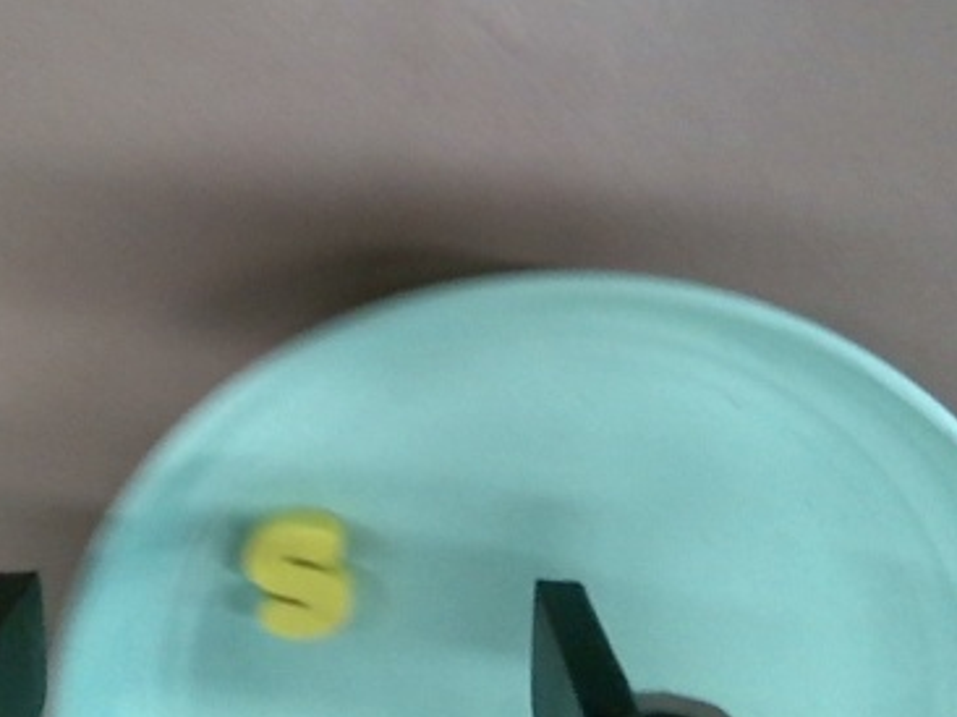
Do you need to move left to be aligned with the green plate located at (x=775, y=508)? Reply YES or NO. NO.
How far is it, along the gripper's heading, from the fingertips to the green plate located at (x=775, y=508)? Roughly 1.5 inches ahead of the tips.
